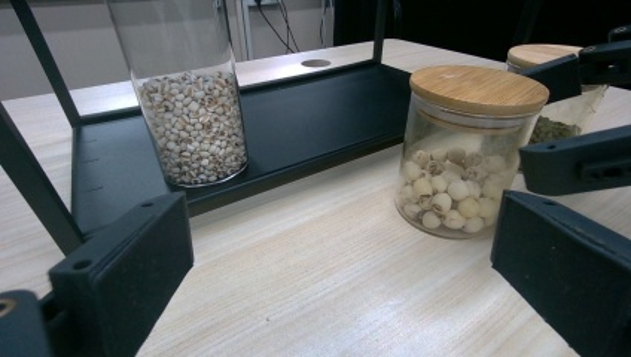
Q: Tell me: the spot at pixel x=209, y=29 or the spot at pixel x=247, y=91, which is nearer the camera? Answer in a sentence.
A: For the spot at pixel x=209, y=29 versus the spot at pixel x=247, y=91, closer to the camera is the spot at pixel x=209, y=29.
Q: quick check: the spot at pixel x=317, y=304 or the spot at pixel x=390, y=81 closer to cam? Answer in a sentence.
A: Of the spot at pixel x=317, y=304 and the spot at pixel x=390, y=81, the camera is closer to the spot at pixel x=317, y=304.
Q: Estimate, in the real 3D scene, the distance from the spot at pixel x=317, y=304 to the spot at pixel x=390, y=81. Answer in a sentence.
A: The Euclidean distance from the spot at pixel x=317, y=304 to the spot at pixel x=390, y=81 measures 0.378 m.
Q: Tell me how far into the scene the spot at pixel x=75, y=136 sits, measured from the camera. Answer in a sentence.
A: The spot at pixel x=75, y=136 lies at roughly 0.324 m from the camera.
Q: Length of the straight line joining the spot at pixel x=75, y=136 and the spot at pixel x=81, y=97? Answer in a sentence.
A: The segment joining the spot at pixel x=75, y=136 and the spot at pixel x=81, y=97 has a length of 0.157 m.
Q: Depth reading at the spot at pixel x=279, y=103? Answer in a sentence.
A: The range from the camera to the spot at pixel x=279, y=103 is 0.388 m.
